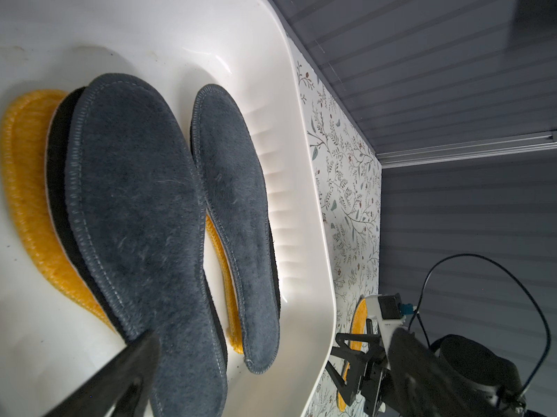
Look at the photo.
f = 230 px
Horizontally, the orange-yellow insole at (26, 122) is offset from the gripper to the left.
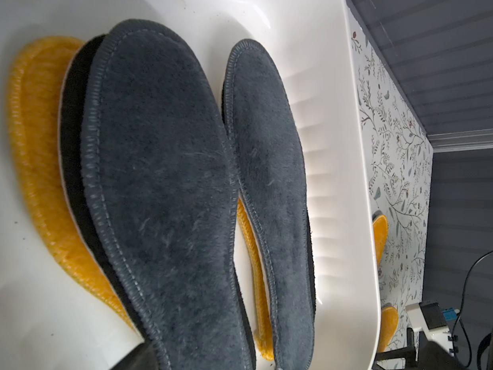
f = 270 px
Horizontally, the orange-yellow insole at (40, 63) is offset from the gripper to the left.
